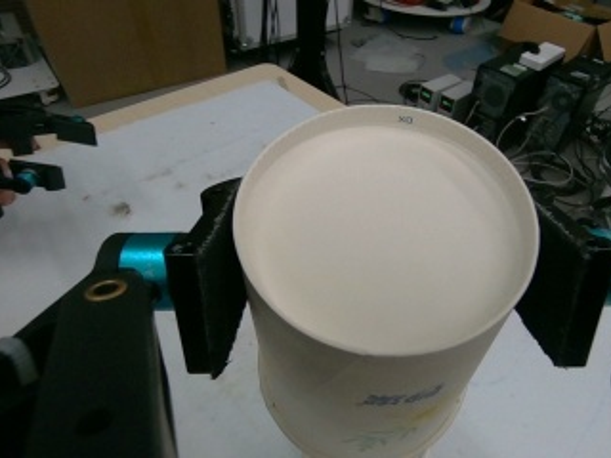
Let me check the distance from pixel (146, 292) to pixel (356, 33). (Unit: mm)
2917mm

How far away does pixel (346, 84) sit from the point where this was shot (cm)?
217.8cm

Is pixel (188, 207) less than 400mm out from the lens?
No

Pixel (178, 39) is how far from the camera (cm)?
191.1cm

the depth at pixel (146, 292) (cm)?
7.1cm

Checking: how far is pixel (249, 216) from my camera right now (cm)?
8.8cm

